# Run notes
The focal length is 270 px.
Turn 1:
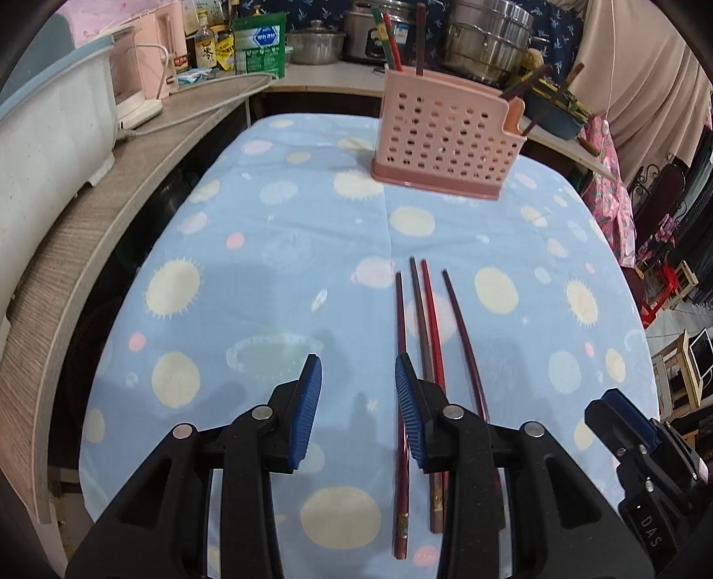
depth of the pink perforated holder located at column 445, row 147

around 11.0 inches

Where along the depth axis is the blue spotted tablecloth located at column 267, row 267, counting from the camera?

around 9.5 inches

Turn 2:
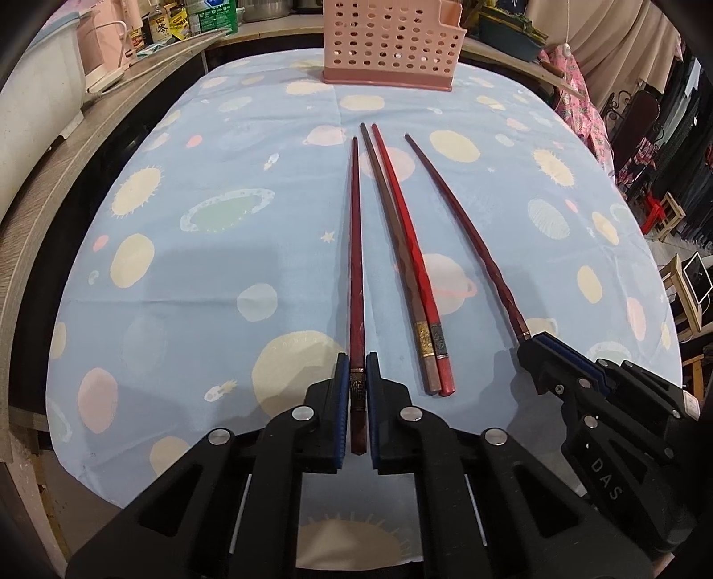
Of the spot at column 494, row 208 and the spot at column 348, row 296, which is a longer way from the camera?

the spot at column 494, row 208

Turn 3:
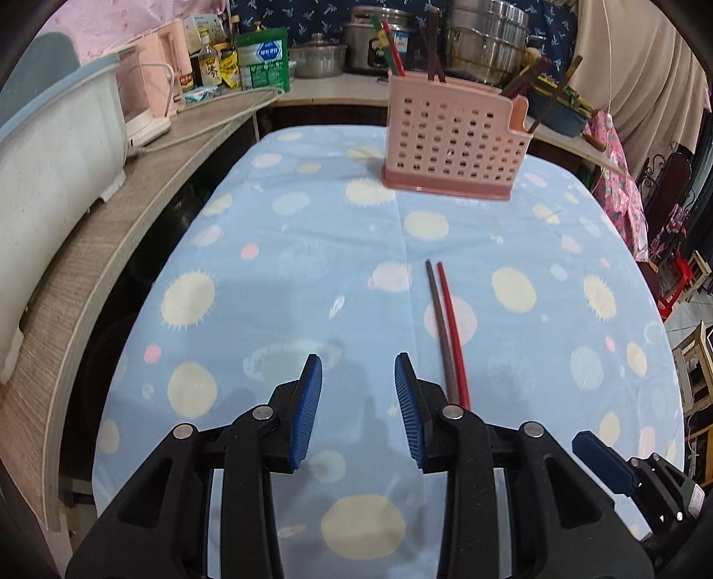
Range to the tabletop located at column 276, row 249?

around 10.4 inches

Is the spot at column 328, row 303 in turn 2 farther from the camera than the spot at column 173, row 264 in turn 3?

nope

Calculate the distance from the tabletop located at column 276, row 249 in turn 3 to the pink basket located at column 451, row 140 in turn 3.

around 9.2 inches

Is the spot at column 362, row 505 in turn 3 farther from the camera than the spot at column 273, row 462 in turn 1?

yep

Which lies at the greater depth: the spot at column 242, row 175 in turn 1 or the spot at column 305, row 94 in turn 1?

the spot at column 305, row 94 in turn 1

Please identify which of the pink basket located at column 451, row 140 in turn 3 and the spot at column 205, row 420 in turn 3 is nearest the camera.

the spot at column 205, row 420 in turn 3

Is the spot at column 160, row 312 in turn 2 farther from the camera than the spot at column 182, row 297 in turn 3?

nope

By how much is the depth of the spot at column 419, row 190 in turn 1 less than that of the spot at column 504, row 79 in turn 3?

9.5 inches

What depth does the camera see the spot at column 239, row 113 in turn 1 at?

around 19.0 inches

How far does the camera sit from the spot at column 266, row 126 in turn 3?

around 24.8 inches

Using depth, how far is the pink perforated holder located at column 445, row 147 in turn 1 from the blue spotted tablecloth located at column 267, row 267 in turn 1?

around 9.4 inches

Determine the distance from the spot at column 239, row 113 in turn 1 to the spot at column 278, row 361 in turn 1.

around 22.4 inches

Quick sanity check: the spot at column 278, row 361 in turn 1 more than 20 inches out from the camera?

nope

